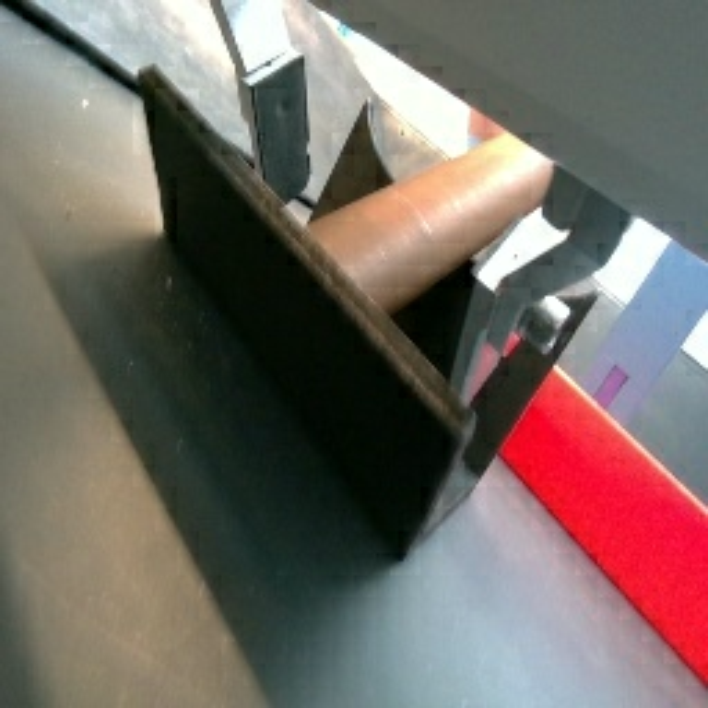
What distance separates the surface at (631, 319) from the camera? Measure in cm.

30.8 cm

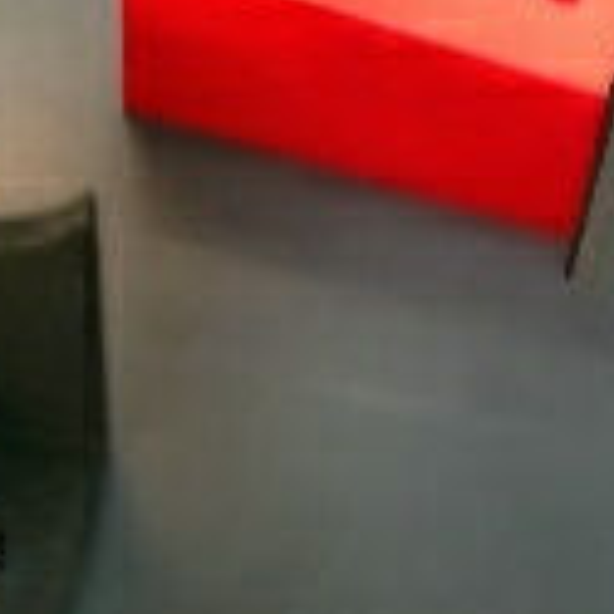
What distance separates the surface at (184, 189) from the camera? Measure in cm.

24.2 cm

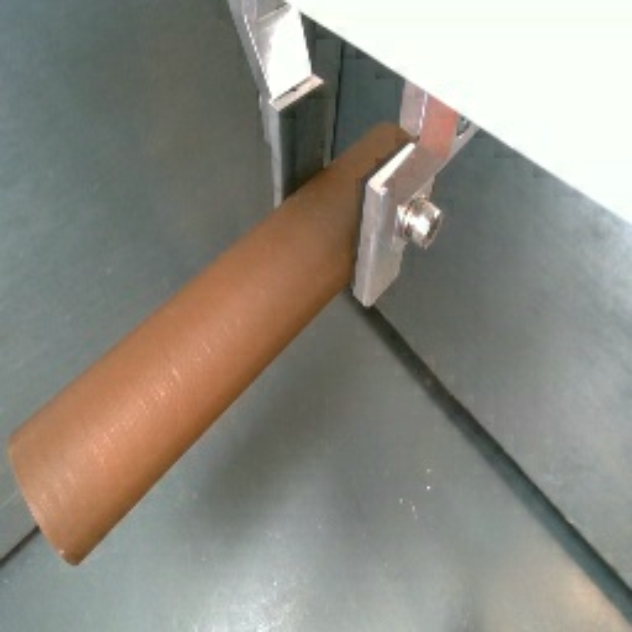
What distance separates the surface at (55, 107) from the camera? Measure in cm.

19.5 cm

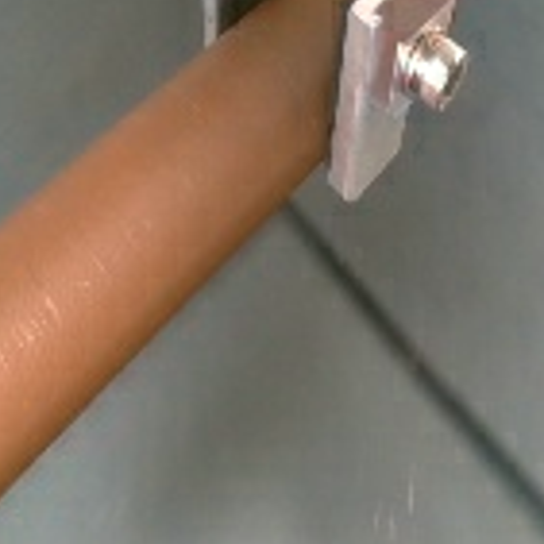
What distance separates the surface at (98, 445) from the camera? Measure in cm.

29.3 cm

